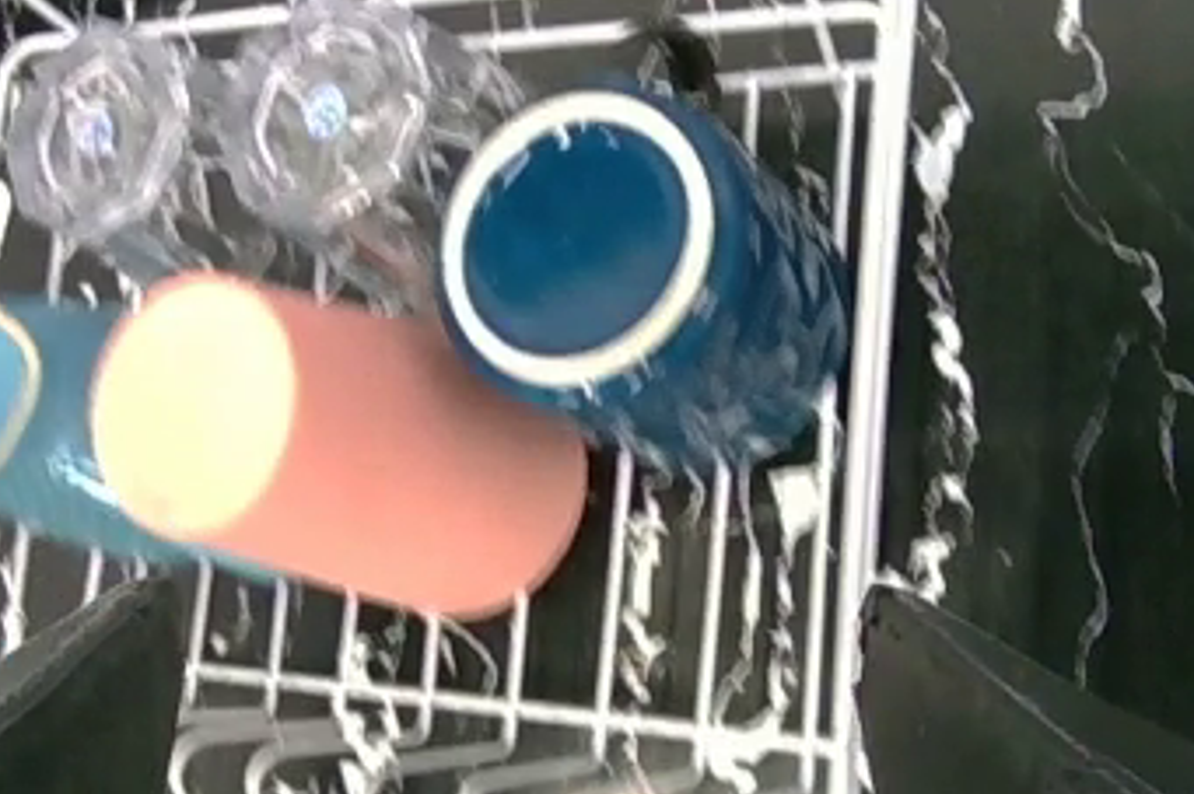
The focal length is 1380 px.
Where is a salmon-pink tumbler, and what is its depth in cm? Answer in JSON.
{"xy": [288, 431], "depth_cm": 30.1}
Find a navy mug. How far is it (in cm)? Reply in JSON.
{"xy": [639, 281], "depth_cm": 31.6}
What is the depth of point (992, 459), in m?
0.385
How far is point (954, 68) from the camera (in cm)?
40.4
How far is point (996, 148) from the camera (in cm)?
39.6
